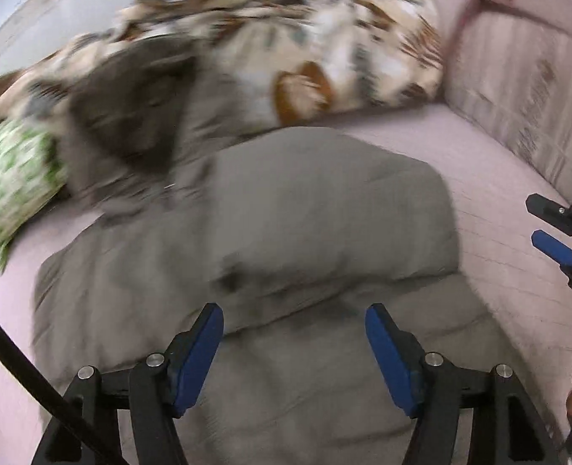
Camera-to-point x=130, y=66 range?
9.7 inches

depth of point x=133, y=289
9.4 inches

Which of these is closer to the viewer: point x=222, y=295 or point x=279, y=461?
Point x=279, y=461

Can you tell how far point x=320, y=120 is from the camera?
17.7 inches

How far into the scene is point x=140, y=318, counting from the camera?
8.6 inches

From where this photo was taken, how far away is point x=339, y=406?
6.1 inches

